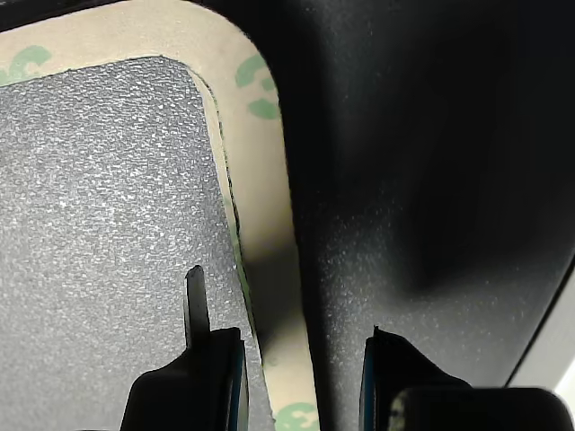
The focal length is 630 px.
Given the spot at (135, 171) and the spot at (38, 350), the farther one from the lens is the spot at (38, 350).
Of the spot at (519, 271) and the spot at (503, 60), the more remote from the camera is the spot at (519, 271).
In camera coordinates, the spot at (252, 145) has a depth of 106 mm.
The z-distance from the camera to the spot at (468, 209) is 125 mm.
The distance between the lens and the spot at (153, 146) is 117 mm.
